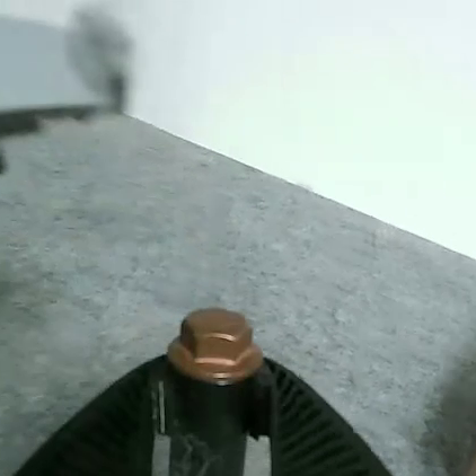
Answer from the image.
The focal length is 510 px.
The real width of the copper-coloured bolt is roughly 2 cm.
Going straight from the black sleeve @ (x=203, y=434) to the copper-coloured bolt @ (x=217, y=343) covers 2 cm.
